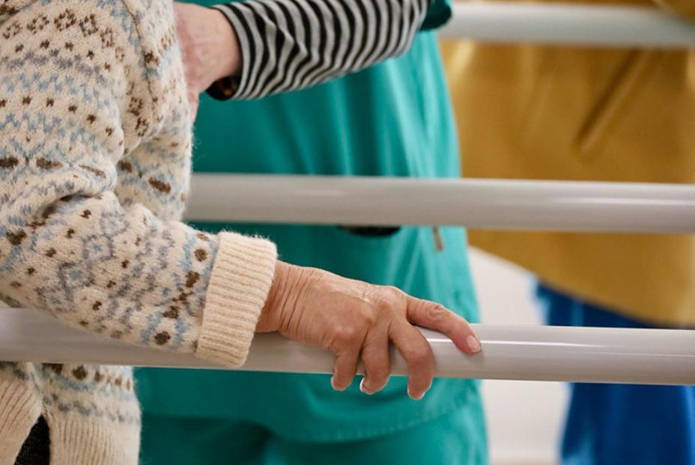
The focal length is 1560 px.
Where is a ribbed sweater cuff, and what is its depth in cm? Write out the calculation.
Pixel: (236, 297)
Edge pixels: (218, 362), (251, 237)
Size in the image = √((251 − 218)² + (362 − 237)²) = 129 px
Physical size ≈ 10.0 cm
Depth = focal length × physical size ÷ size in the image = 1560 × 10.0 ÷ 129 = 120.9 cm
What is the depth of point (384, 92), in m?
1.676
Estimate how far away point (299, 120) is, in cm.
164.8
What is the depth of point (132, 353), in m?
1.231
